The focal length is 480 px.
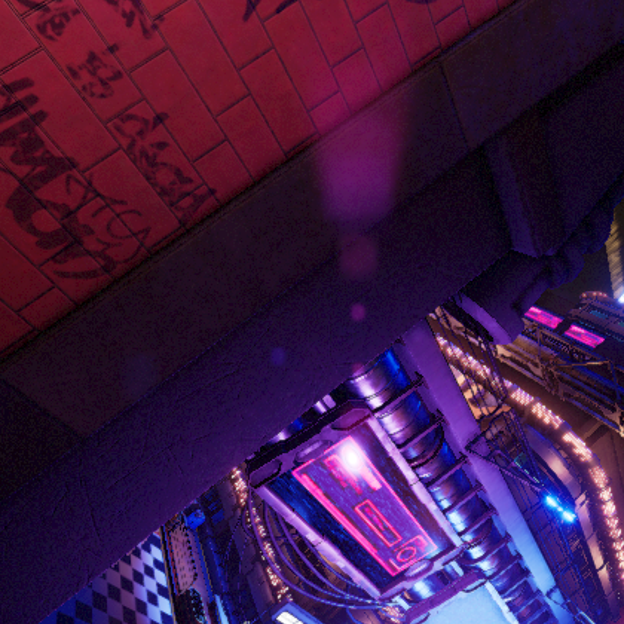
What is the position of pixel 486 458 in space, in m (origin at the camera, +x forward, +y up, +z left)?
(11.79, -3.84, -4.59)

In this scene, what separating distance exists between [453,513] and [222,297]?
11.5m

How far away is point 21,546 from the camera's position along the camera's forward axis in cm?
745

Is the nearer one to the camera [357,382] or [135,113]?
[135,113]

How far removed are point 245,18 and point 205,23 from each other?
0.43 metres

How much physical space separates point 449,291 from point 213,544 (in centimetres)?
3124

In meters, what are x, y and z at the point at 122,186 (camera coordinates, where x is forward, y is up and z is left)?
(5.51, 1.34, 2.02)

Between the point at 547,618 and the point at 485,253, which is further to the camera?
the point at 547,618

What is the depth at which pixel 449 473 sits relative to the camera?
1276 centimetres

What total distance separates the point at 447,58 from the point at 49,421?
648cm

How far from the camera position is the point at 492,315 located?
34.4 feet

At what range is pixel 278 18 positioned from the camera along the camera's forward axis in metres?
5.50

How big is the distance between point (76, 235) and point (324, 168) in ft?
9.45

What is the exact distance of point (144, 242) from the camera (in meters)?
5.78

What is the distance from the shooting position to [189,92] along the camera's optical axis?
5.43 meters

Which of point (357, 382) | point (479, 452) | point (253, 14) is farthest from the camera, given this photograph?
point (479, 452)

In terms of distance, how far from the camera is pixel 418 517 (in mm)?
12320

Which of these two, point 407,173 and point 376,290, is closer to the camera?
point 407,173

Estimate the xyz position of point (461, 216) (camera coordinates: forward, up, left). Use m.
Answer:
(8.34, 1.68, -2.68)

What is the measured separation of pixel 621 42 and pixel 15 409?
9.71 m

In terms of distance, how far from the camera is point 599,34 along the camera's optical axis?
22.0 ft

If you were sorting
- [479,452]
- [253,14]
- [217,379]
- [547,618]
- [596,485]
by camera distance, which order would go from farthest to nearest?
[596,485]
[547,618]
[479,452]
[217,379]
[253,14]

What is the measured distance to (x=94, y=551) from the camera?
7947 millimetres
